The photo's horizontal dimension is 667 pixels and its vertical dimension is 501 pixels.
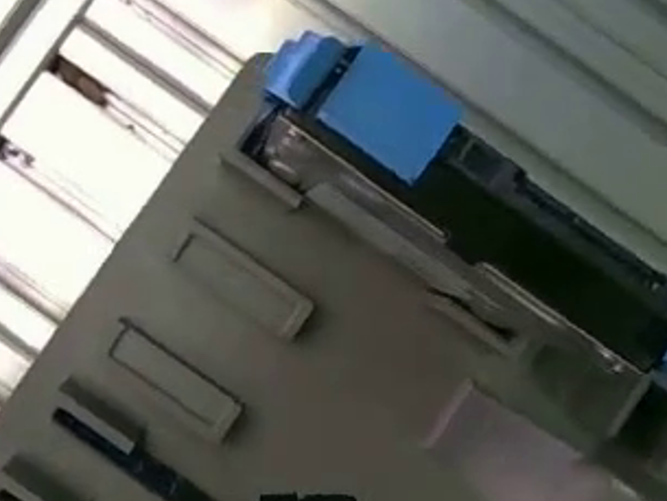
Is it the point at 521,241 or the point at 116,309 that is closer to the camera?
the point at 521,241

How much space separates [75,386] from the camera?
0.320 m

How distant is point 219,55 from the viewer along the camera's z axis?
1.118 ft

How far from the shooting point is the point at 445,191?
0.192 meters

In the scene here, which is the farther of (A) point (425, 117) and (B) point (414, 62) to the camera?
(B) point (414, 62)

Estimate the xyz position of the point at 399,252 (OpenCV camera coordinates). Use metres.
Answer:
(0.020, 0.000, 0.282)

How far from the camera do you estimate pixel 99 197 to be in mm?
336

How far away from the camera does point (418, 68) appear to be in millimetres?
350

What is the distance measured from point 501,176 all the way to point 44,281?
0.680 ft

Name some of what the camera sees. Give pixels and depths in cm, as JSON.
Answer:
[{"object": "holder", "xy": [274, 390], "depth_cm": 33.6}]

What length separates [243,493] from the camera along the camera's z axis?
1.101ft

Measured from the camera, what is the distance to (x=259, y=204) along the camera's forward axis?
1.092 feet

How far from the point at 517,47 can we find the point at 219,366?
0.173 metres

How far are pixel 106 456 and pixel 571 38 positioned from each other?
242 mm

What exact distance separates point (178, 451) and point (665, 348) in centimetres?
19.6

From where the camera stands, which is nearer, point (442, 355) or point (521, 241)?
point (521, 241)

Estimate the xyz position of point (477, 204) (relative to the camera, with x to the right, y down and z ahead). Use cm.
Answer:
(3.1, -1.0, 19.4)

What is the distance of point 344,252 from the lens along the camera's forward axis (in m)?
0.337
